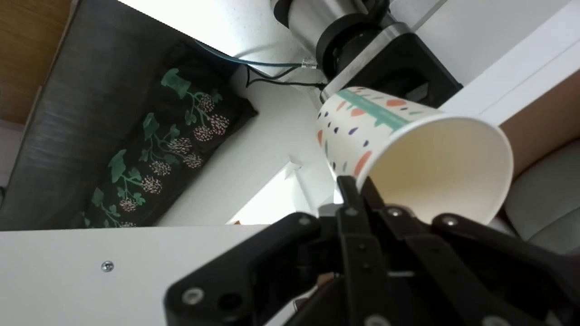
The spot at [69, 65] has a depth from the camera of 105 cm.
Relative to the camera, the spot at [543, 53] sits at a depth of 27 cm.
The real-world distance between the spot at [16, 190] and the spot at [69, 65] is approximately 68 cm.
From the camera's viewpoint, the closer of the spot at [291, 211] and the spot at [16, 190] is the spot at [291, 211].
The segment joining the spot at [155, 277] and the spot at [128, 16] has a length of 97 cm.
Between the spot at [537, 176] and the spot at [155, 277], the more distant from the lens is the spot at [537, 176].
Measured from the camera, the spot at [128, 16] is 100 cm away.
In the real scene, the spot at [537, 176] and the spot at [291, 211] are separated by 64 cm, point to point.
